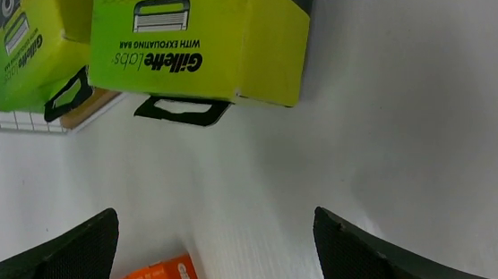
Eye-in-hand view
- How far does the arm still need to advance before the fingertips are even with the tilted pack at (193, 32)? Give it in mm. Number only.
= 57
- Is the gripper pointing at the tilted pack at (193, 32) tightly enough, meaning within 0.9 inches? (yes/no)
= no
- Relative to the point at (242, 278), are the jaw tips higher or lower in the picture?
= higher
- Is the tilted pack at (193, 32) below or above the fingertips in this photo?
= above
